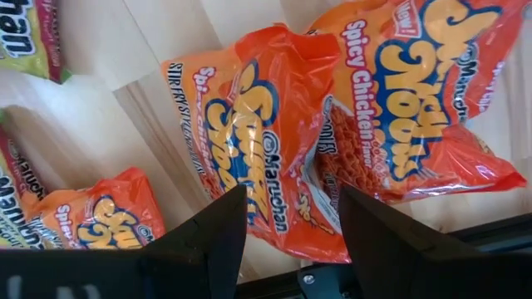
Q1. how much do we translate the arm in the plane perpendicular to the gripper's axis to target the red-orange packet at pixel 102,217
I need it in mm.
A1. 138mm left / 62mm down.

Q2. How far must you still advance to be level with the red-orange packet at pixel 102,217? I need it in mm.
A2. Around 75mm.

